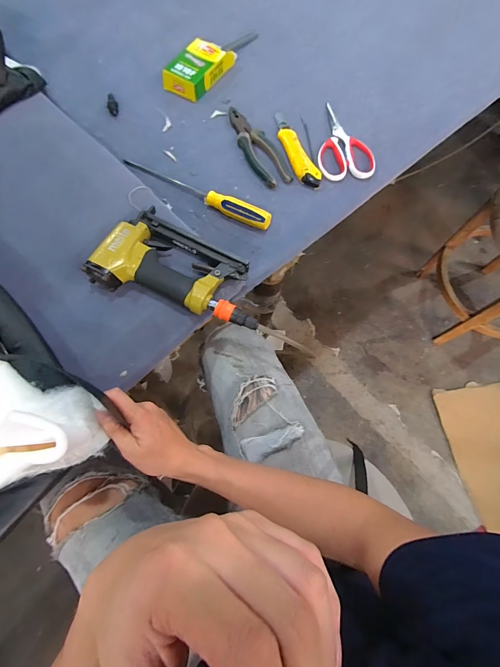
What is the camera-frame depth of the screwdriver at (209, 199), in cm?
54.0
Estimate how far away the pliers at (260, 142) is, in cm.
58.7
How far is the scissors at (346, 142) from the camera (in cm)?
59.6
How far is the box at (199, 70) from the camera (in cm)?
63.6
